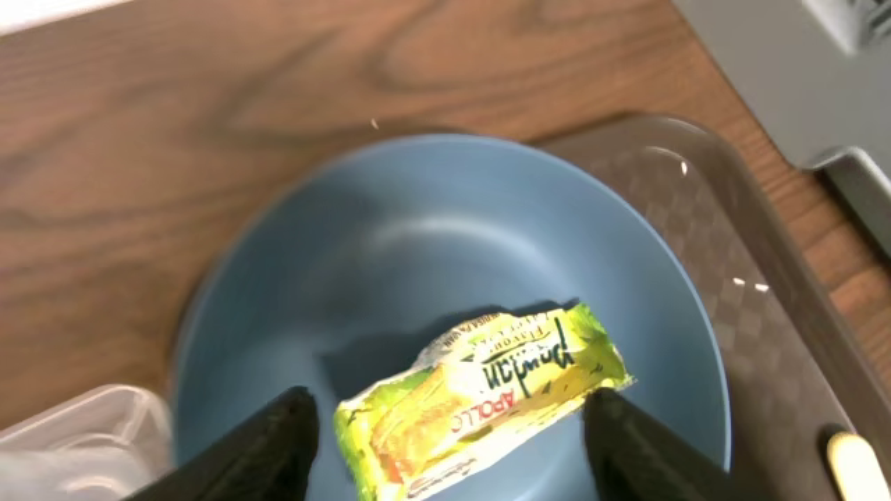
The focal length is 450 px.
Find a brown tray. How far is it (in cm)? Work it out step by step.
Position in the image: (802, 383)
Endpoints: (623, 120), (822, 454)
Size in the image = √((822 - 623)² + (454 - 120)²) = 389 px
Actual size ≈ 19.4 cm
Distance = focal length · actual size / size in the image = 450 · 19.4 / 389 = 22.4 cm
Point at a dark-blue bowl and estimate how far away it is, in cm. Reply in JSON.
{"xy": [447, 227], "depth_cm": 22.2}
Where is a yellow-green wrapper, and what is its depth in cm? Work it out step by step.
Position in the image: (506, 373)
Endpoints: (351, 467), (597, 323)
Size in the image = √((597 - 351)² + (467 - 323)²) = 285 px
Actual size ≈ 12.2 cm
Distance = focal length · actual size / size in the image = 450 · 12.2 / 285 = 19.3 cm
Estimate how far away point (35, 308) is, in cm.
20.3
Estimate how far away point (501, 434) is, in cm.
18.3
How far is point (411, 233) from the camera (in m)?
0.22
